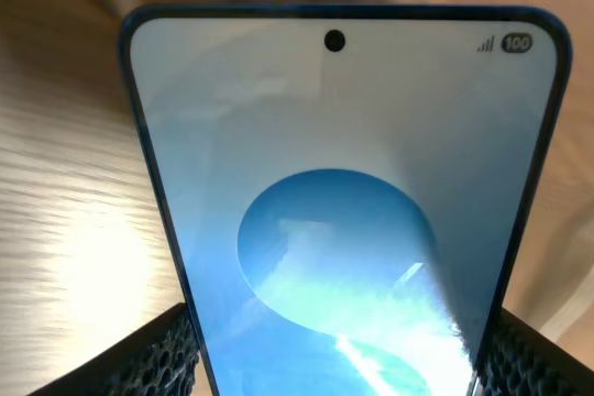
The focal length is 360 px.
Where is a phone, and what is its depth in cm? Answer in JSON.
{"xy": [344, 122], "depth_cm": 6.6}
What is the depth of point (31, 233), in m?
0.111
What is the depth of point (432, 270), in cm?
7.9
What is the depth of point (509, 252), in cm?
7.7
